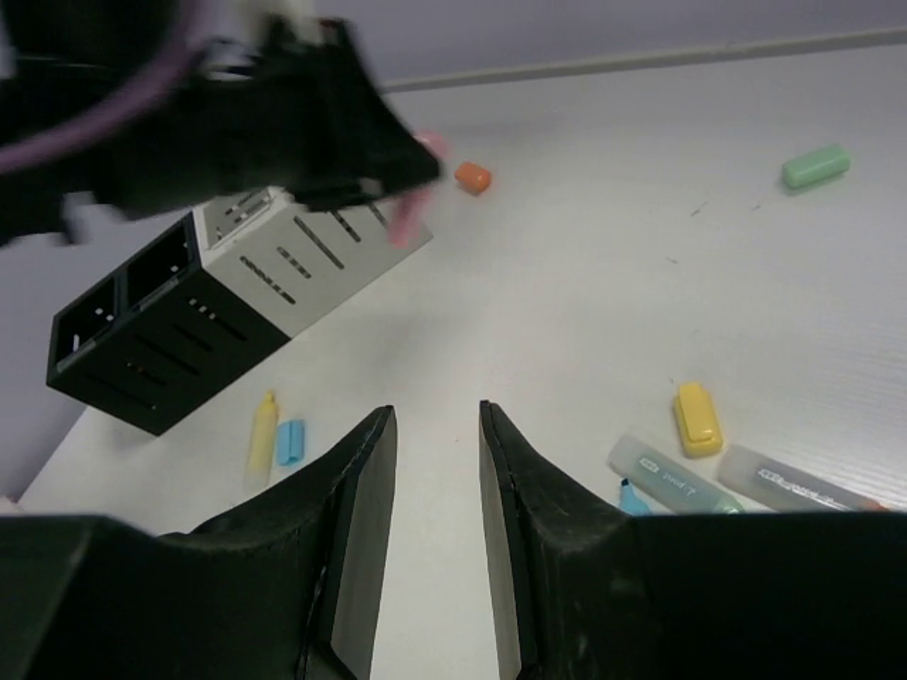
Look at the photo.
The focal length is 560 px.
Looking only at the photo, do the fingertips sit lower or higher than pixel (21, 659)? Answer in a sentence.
In the photo, the fingertips appear higher than pixel (21, 659).

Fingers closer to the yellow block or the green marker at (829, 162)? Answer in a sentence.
The fingertips lie closer to one of the green marker at (829, 162) and the yellow block: the yellow block.

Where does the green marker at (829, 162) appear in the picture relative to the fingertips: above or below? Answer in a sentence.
In the picture, the green marker at (829, 162) is above the fingertips.

